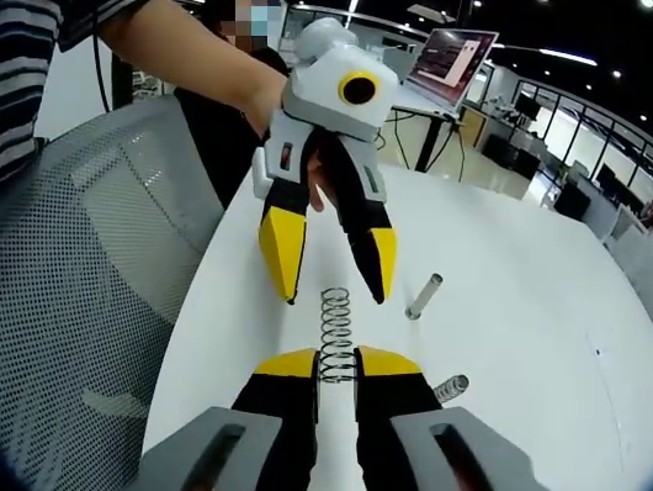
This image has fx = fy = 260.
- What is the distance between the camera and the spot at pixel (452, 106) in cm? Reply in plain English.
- In camera coordinates, the spot at pixel (452, 106) has a depth of 47.9 cm.
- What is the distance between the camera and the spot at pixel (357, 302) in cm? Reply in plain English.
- In camera coordinates, the spot at pixel (357, 302) has a depth of 25.8 cm.
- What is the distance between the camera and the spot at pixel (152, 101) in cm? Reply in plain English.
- In camera coordinates, the spot at pixel (152, 101) has a depth of 20.0 cm.
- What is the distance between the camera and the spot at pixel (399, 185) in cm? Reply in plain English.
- In camera coordinates, the spot at pixel (399, 185) has a depth of 48.8 cm.
